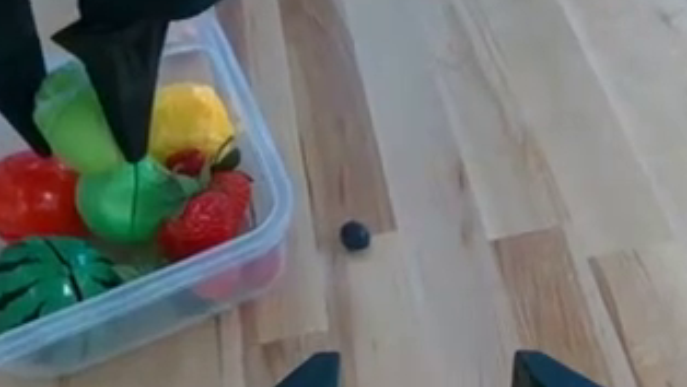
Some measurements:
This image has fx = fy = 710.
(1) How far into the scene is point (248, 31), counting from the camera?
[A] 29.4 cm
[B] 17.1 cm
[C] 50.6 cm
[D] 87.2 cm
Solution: [C] 50.6 cm
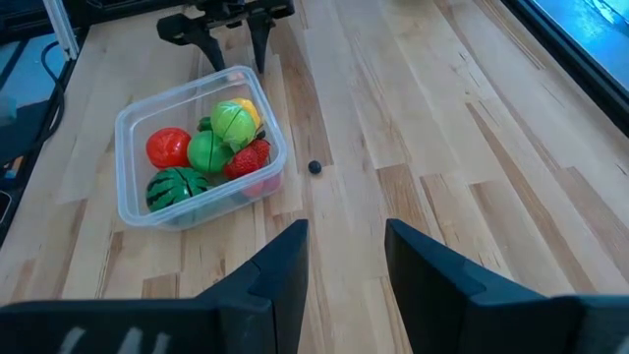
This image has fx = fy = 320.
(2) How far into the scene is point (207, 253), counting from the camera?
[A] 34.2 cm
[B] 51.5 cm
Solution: [A] 34.2 cm
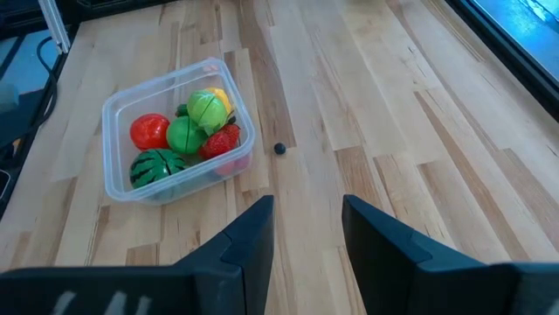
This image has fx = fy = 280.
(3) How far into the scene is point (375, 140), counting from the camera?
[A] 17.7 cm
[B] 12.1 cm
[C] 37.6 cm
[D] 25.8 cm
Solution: [C] 37.6 cm
